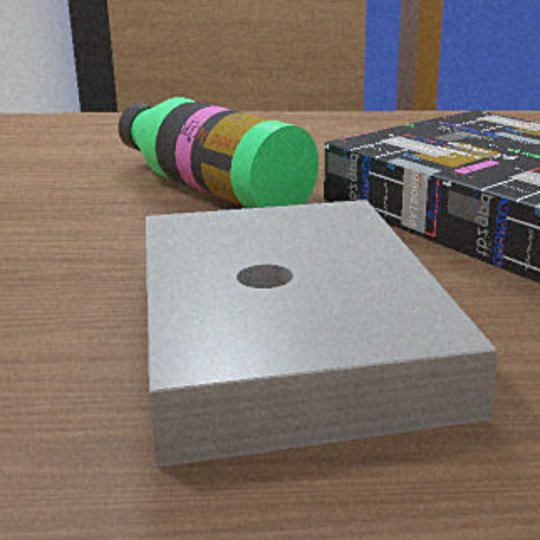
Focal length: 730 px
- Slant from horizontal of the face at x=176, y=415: 90 deg
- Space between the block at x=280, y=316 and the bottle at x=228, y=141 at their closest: 3.8 centimetres
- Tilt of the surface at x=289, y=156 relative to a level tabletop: 90 deg
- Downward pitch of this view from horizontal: 25 deg
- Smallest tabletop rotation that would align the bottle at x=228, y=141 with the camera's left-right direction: 48 deg
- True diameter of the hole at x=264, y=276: 2.0 centimetres
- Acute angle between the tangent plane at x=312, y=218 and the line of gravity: 90 deg
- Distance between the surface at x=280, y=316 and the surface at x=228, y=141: 16.4 centimetres
